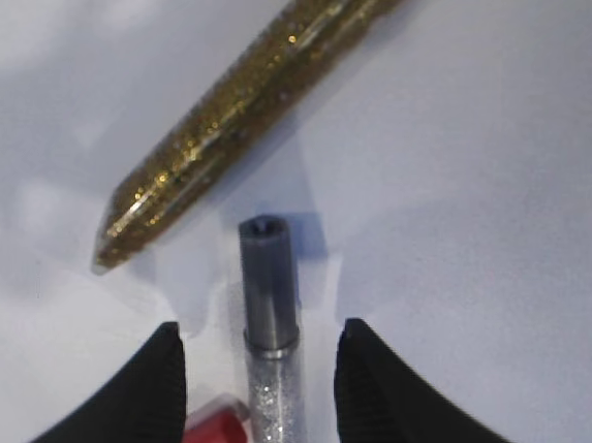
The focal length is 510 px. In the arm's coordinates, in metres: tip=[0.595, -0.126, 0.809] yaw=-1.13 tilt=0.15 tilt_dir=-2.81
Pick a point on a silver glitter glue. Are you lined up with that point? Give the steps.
Silver glitter glue: pixel (272, 341)
Where the gripper would land: (258, 335)
Error right in the picture ~ 0.003 m
Error up in the picture ~ 0.002 m
Picture right, in the arm's axes = (cos(yaw), sin(yaw)) = (cos(-1.13), sin(-1.13)) = (0.427, -0.904)
Picture up, in the arm's axes = (-sin(yaw), cos(yaw)) = (0.904, 0.427)
Move = error right * picture right + error up * picture up = 0.003 * (0.427, -0.904) + 0.002 * (0.904, 0.427) = (0.003, -0.002) m
Goal = tip + move = (0.595, -0.126) + (0.003, -0.002) = (0.598, -0.128) m
Distance to move = sqrt(0.003**2 + (-0.002)**2) = 0.004 m
Lined up (within 0.02 m)? 0.004 < 0.02, so yes
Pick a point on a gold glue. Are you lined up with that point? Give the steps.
Gold glue: pixel (229, 115)
Where the gripper would land: (258, 335)
Error right in the picture ~ -0.005 m
Error up in the picture ~ 0.054 m
Picture right, in the arm's axes = (cos(yaw), sin(yaw)) = (cos(-1.13), sin(-1.13)) = (0.427, -0.904)
Picture up, in the arm's axes = (-sin(yaw), cos(yaw)) = (0.904, 0.427)
Move = error right * picture right + error up * picture up = -0.005 * (0.427, -0.904) + 0.054 * (0.904, 0.427) = (0.047, 0.028) m
Goal = tip + move = (0.595, -0.126) + (0.047, 0.028) = (0.642, -0.098) m
Distance to move = sqrt(0.047**2 + 0.028**2) = 0.055 m
Lined up (within 0.02 m)? 0.055 >= 0.02, so no
